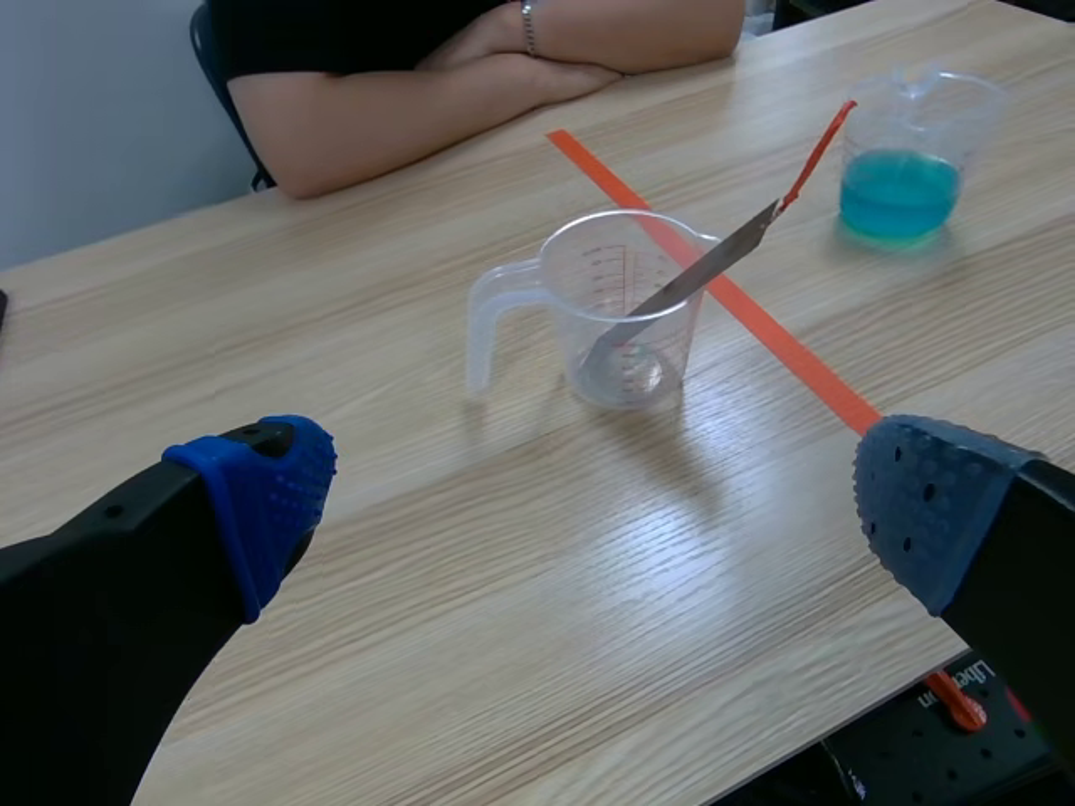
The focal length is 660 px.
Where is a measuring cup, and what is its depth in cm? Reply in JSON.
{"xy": [598, 267], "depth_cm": 39.4}
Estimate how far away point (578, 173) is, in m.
0.565
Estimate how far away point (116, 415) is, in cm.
43.7
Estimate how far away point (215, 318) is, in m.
0.493
